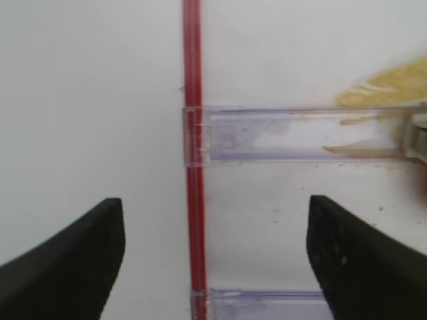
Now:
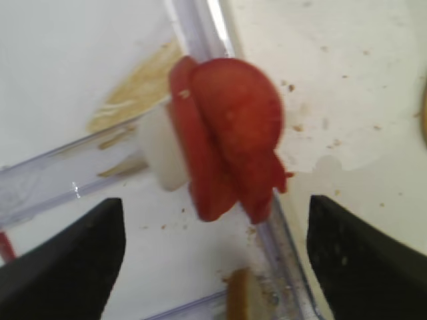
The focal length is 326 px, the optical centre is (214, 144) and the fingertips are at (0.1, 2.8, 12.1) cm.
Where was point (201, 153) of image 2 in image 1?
out of view
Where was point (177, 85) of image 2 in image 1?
out of view
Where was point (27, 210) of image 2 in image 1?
[238, 155]
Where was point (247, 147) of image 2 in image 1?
out of view
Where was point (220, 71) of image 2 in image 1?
out of view
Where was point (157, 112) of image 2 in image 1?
out of view
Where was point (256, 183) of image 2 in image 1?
out of view
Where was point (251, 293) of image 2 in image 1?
out of view
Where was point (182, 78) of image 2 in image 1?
out of view
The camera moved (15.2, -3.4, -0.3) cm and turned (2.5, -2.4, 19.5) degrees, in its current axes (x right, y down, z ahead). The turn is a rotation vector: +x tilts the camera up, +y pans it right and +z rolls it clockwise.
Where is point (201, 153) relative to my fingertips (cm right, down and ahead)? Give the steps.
Match in image 1: out of view, so can't triangulate
Estimated depth ≈ 15.6 cm
Right of the camera = (x - centre x) * depth / focal length = (201 - 214) * 15.6 / 326 = -0.6 cm
Down from the camera = (y - centre y) * depth / focal length = (153 - 144) * 15.6 / 326 = 0.4 cm
Offset = (right, down, depth) - fingertips = (-0.6, 0.4, 15.6) - (0.1, 2.8, 12.1) = (-0.7, -2.4, 3.5) cm
Between the fingers? no
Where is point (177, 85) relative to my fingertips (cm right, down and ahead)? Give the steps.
Match in image 1: out of view, so can't triangulate
Estimated depth ≈ 15.2 cm
Right of the camera = (x - centre x) * depth / focal length = (177 - 214) * 15.2 / 326 = -1.7 cm
Down from the camera = (y - centre y) * depth / focal length = (85 - 144) * 15.2 / 326 = -2.8 cm
Offset = (right, down, depth) - fingertips = (-1.7, -2.8, 15.2) - (0.1, 2.8, 12.1) = (-1.8, -5.6, 3.1) cm
Between the fingers? no
